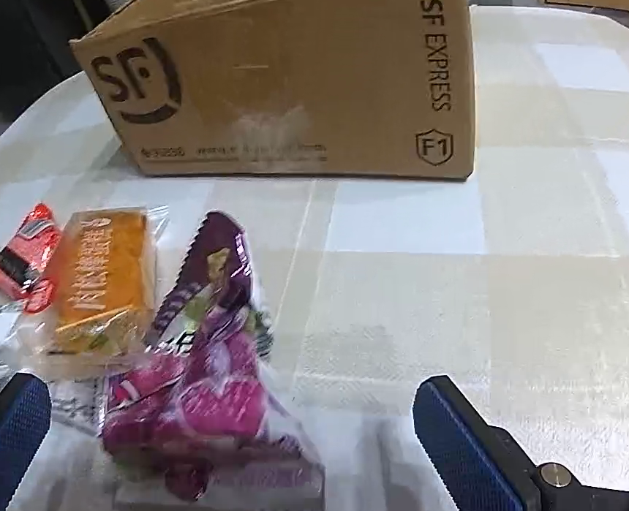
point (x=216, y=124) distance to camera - 9.2in
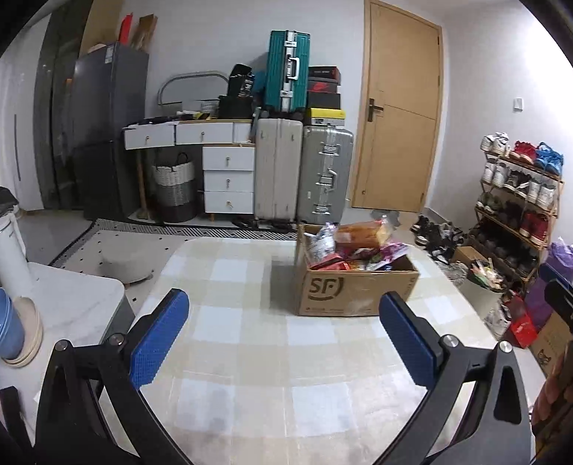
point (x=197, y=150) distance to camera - 73.8in
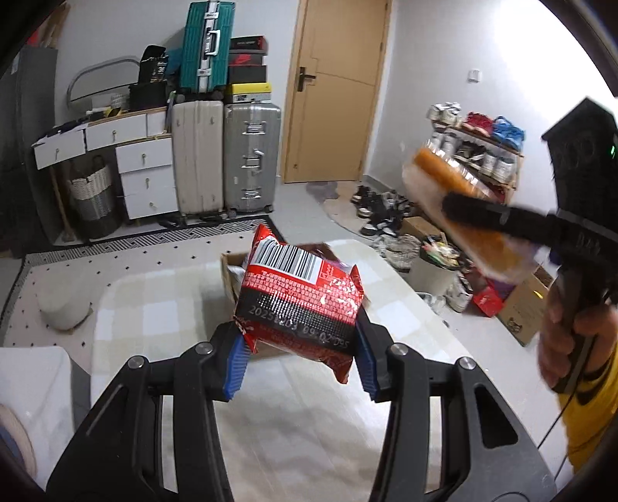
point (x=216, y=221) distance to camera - 71.2in
